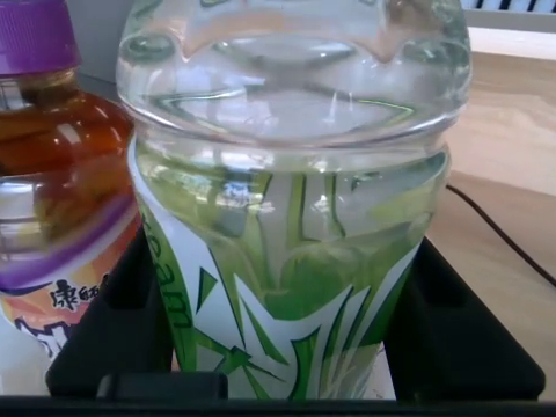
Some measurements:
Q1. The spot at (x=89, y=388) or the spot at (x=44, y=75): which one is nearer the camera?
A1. spot at (x=89, y=388)

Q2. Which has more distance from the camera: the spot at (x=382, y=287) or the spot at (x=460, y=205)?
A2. spot at (x=460, y=205)

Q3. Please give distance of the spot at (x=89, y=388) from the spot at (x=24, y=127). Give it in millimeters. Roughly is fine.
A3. 69

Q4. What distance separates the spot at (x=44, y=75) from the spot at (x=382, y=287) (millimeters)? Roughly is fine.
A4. 95

